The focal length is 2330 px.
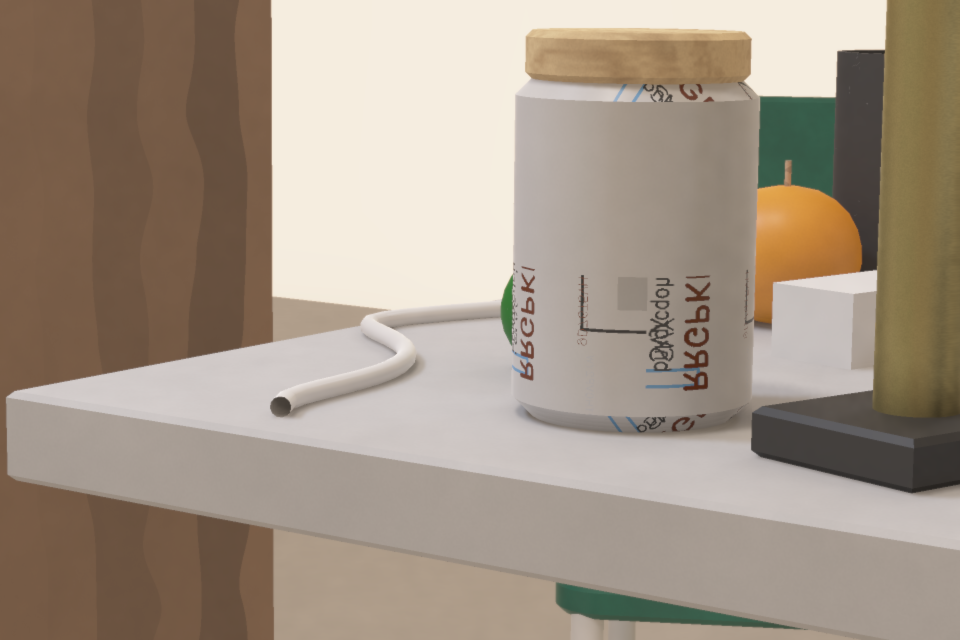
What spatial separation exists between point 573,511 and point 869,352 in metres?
0.22

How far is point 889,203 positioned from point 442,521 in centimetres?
15.6

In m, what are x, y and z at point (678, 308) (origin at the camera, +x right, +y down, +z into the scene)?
(0.059, -0.003, 0.697)

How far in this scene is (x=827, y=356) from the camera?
0.83 meters

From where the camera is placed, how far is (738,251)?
70.8cm

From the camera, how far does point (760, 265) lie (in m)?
0.90

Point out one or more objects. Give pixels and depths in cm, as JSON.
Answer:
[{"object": "jar", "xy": [635, 228], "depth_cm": 69.2}]

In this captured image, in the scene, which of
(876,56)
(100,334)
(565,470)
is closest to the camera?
(565,470)

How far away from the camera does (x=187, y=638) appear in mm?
1359

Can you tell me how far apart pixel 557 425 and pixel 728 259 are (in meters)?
0.07

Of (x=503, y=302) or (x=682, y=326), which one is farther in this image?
(x=503, y=302)

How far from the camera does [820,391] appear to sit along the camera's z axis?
78.1cm

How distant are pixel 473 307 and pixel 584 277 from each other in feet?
0.77

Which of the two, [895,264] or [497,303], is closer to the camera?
[895,264]

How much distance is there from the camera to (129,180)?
1.28m

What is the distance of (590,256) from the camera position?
2.285 ft

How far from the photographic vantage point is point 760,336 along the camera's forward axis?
0.90 metres

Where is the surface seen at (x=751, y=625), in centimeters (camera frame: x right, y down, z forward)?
(22.6, 25.4, 193.5)
